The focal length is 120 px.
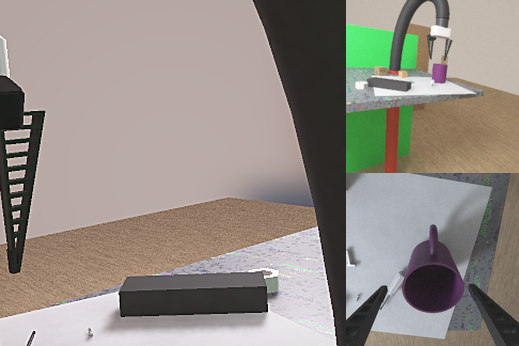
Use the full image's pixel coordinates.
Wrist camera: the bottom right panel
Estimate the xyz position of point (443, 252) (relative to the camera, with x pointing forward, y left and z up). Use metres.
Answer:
(0.187, -0.017, 0.011)

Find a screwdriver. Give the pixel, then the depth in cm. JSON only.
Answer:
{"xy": [395, 285], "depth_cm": 25.2}

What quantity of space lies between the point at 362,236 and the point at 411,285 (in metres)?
0.133

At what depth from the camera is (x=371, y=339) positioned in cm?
170.3

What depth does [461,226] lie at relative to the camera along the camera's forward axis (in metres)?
0.227

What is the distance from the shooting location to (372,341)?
171.7 cm

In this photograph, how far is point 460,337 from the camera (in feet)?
5.673

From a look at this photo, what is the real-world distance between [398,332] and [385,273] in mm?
184

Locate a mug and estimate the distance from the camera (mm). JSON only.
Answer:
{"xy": [432, 279], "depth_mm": 252}

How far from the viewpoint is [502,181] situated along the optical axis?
20.1cm

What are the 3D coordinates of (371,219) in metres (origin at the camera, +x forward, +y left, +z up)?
(0.214, 0.109, 0.073)

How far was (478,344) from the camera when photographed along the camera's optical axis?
179.4 cm

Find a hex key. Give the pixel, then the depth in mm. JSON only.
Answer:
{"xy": [349, 259], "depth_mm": 238}

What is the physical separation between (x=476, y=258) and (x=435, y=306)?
13.2cm

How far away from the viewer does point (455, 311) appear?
313mm

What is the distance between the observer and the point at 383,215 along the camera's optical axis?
21.3 centimetres

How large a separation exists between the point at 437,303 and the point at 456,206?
163mm

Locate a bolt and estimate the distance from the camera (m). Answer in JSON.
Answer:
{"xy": [358, 296], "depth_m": 0.276}
